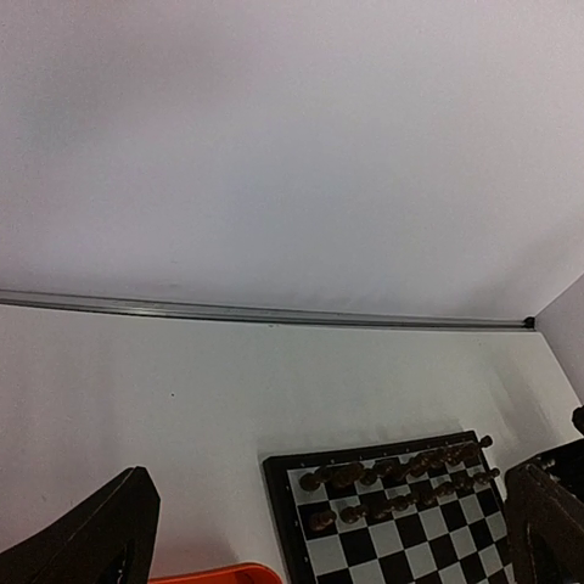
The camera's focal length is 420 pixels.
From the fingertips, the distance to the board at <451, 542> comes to 14 inches.
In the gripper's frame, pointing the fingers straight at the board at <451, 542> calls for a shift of 5 inches right and 12 inches down.
